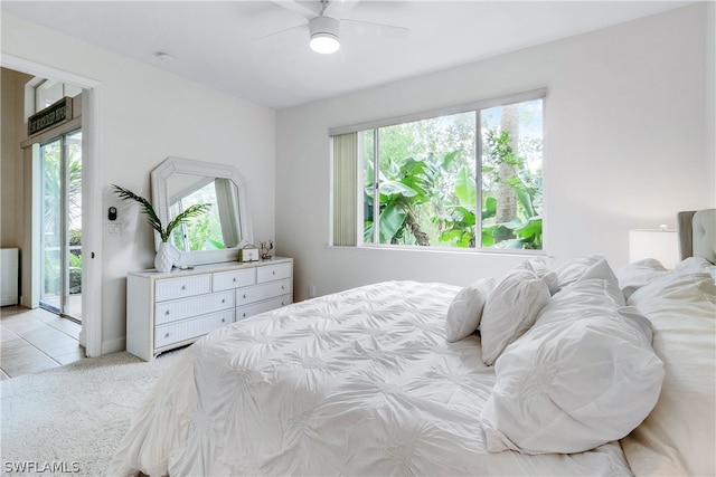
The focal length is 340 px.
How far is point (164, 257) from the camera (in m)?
3.104
